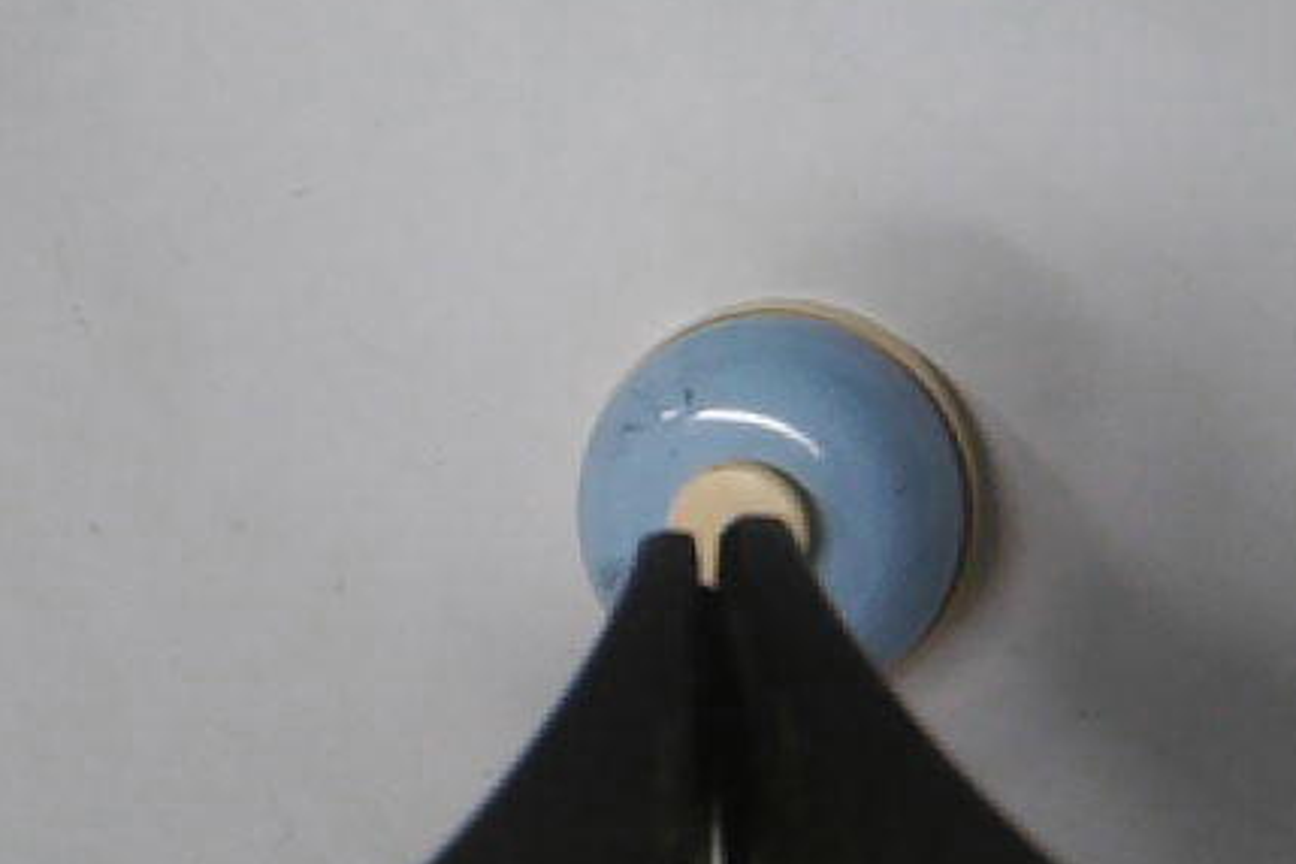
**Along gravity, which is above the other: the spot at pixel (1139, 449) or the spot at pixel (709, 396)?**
The one that's higher is the spot at pixel (709, 396).

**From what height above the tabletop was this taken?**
The camera is 0.245 m above the tabletop.

